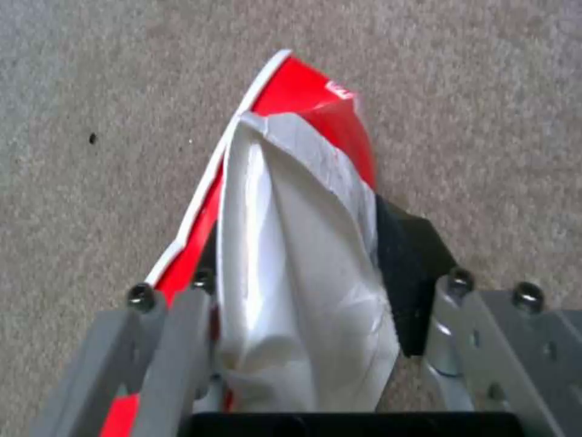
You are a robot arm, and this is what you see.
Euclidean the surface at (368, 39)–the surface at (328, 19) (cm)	2.5
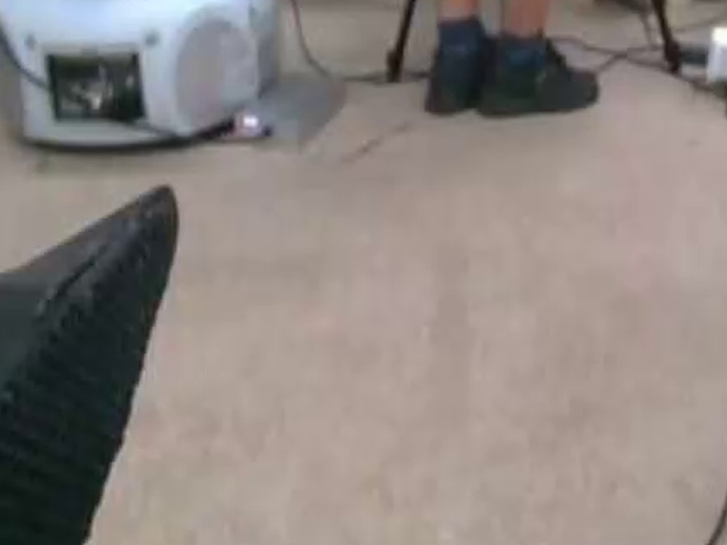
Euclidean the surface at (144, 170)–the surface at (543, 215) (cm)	75.5
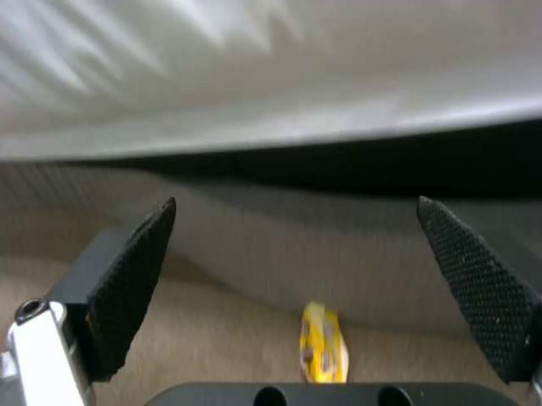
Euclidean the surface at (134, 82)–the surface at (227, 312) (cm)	33.8
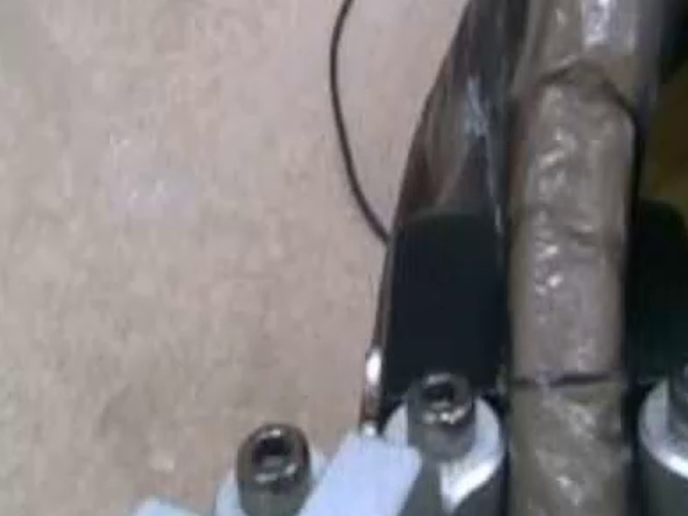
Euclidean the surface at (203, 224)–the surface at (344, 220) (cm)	12.9
